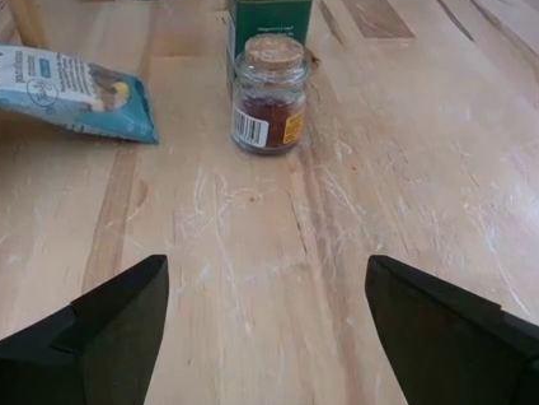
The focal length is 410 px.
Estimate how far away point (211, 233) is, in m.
0.205
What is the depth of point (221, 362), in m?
0.162
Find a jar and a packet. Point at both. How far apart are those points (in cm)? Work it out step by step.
Jar: at (270, 65), depth ≈ 20.7 cm
Packet: at (29, 80), depth ≈ 21.4 cm
Difference in the image plane ≈ 12.5 cm
Depth difference = 21.4 - 20.7 = 0.7 cm
Total distance = √(difference in the image plane² + depth difference²) = √(12.5² + 0.7²) = 12.5 cm
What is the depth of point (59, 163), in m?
0.240
